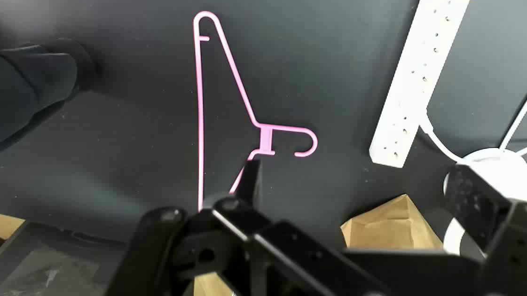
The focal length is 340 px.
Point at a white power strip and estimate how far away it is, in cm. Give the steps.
Pixel: (421, 64)
Edges: (401, 54), (442, 68)
Size in the image = √((442 − 401)² + (68 − 54)²) = 43 px
Physical size ≈ 6.0 cm
Depth = focal length × physical size ÷ size in the image = 340 × 6.0 ÷ 43 = 47.4 cm
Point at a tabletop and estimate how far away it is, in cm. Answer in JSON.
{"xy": [320, 59], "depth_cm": 51.8}
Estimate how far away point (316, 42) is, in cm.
50.6
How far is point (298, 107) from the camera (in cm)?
55.4
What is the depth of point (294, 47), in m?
0.51
